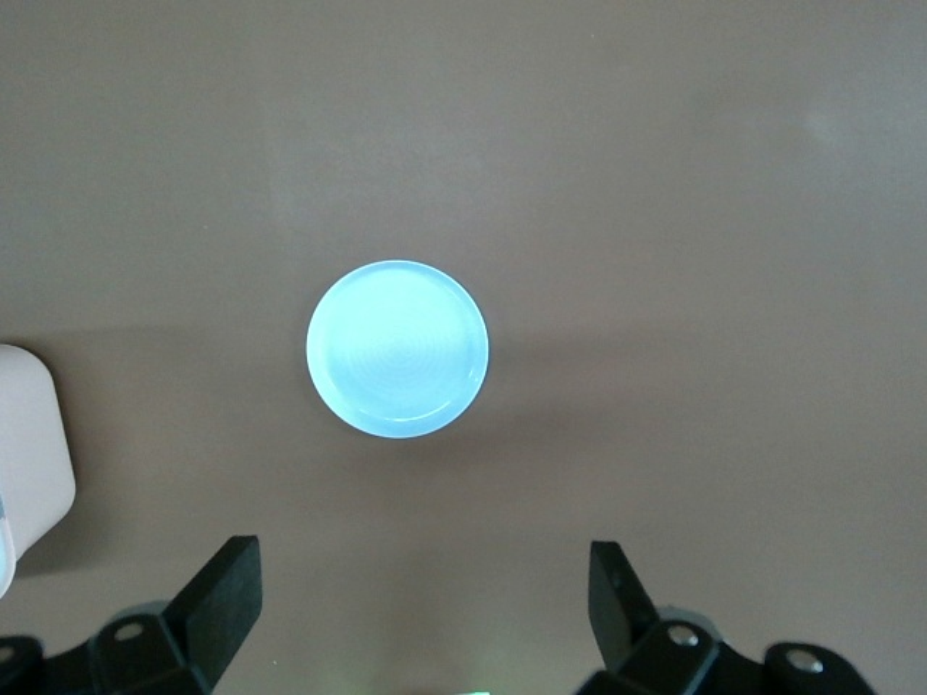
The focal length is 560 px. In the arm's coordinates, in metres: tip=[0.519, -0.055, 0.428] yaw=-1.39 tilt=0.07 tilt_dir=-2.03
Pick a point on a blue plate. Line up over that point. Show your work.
Blue plate: pixel (397, 340)
Where the gripper would land: (430, 343)
Offset right in the image ≈ -0.035 m
Offset up in the image ≈ 0.004 m
Image right, in the arm's axes = (cos(yaw), sin(yaw)) = (cos(-1.39), sin(-1.39)) = (0.180, -0.984)
Image up, in the arm's axes = (-sin(yaw), cos(yaw)) = (0.984, 0.180)
Move = offset right × image right + offset up × image up = -0.035 × (0.180, -0.984) + 0.004 × (0.984, 0.180) = (-0.002, 0.035) m
Target = tip + move = (0.519, -0.055) + (-0.002, 0.035) = (0.517, -0.020) m
Length of the move = √((-0.002)² + 0.035²) = 0.035 m
Lined up to begin with (within 0.02 m)? 0.035 ≥ 0.02, so no
